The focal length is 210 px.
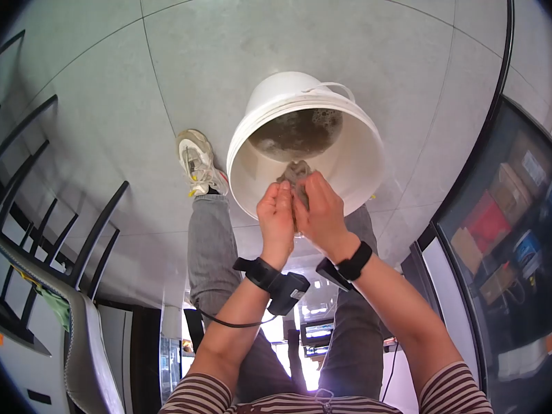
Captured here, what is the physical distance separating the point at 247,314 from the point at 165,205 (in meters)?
0.570

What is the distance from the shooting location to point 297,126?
18.04 inches

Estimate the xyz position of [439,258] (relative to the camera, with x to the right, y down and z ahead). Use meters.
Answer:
(0.873, 0.281, 0.864)

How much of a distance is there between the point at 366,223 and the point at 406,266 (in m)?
1.062

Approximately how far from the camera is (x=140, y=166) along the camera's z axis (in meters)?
0.568

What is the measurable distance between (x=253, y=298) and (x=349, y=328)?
10.13 inches

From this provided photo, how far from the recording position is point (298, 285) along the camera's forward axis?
0.901 feet

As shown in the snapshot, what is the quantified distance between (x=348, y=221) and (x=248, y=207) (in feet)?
1.062

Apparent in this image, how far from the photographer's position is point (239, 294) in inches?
11.60

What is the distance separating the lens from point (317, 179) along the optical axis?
0.295 m

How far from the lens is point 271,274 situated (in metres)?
0.295

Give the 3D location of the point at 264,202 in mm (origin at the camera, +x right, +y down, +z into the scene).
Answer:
(-17, -7, 315)

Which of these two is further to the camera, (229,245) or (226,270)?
(229,245)

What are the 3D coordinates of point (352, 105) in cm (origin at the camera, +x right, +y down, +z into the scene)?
(10.4, -14.0, 25.5)

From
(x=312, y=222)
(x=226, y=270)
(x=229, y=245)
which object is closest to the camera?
(x=312, y=222)

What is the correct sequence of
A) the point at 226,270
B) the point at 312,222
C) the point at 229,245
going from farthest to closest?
the point at 229,245
the point at 226,270
the point at 312,222

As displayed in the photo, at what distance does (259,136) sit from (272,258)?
29.5cm

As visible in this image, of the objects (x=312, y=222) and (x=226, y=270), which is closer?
(x=312, y=222)

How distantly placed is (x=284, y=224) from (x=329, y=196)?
0.247 ft

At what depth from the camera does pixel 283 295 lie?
27.8cm

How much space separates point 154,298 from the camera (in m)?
1.952

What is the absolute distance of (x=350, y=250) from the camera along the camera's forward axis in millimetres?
291
